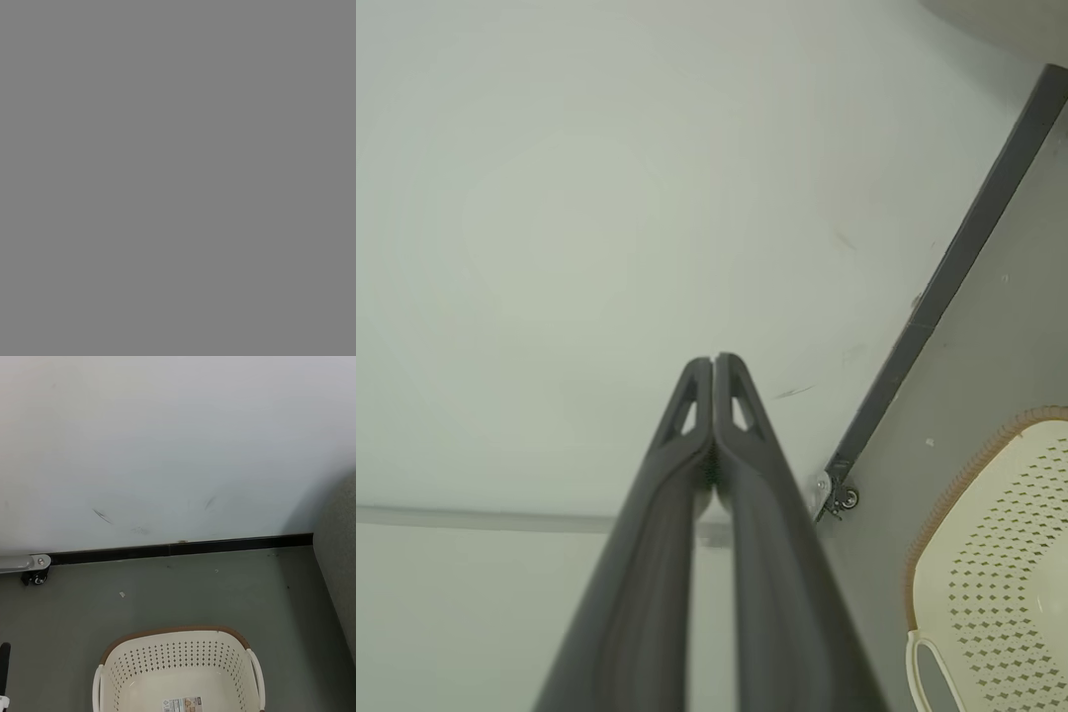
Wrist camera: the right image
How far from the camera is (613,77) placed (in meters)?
0.474

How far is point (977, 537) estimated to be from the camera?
491mm

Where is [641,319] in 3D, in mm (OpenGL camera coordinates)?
(-97, 50, -665)

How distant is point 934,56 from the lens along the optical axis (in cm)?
50.4

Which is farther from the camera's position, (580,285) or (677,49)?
(580,285)

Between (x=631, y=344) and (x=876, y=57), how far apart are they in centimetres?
44.7

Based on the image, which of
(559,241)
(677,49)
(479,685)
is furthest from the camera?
(479,685)

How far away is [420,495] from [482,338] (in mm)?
373

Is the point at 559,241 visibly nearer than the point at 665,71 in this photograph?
No

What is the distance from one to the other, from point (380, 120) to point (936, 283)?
69.4cm

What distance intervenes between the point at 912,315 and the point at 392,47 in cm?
69.6

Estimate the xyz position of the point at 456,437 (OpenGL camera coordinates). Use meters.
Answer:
(-0.404, -0.129, -0.751)

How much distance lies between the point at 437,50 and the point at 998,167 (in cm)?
62.3

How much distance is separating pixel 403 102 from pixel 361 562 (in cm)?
69.7

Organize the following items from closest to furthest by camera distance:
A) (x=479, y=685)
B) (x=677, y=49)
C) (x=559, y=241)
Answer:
1. (x=677, y=49)
2. (x=559, y=241)
3. (x=479, y=685)

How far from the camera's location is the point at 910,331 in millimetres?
736

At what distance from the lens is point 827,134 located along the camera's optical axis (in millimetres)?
540

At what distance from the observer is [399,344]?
62.9cm

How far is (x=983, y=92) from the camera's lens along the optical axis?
0.536m

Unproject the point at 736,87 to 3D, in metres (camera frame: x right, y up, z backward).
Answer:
(0.025, 0.275, -0.496)

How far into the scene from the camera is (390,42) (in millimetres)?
424

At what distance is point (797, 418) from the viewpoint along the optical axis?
32.60 inches

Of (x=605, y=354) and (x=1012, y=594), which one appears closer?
(x=1012, y=594)
